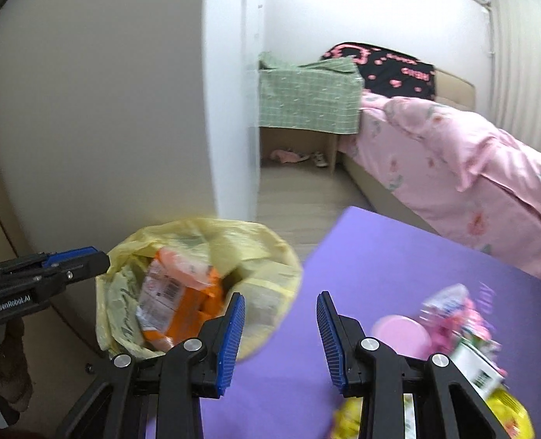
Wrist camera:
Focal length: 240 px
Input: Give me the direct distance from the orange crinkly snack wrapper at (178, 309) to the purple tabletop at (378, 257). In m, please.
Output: 0.293 m
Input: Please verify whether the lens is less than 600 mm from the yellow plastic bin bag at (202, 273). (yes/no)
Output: yes
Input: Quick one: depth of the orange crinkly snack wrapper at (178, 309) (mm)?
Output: 297 mm
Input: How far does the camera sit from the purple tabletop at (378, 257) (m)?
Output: 0.324 m
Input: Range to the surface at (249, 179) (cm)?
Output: 85.0 cm
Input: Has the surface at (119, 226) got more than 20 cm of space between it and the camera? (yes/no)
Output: yes
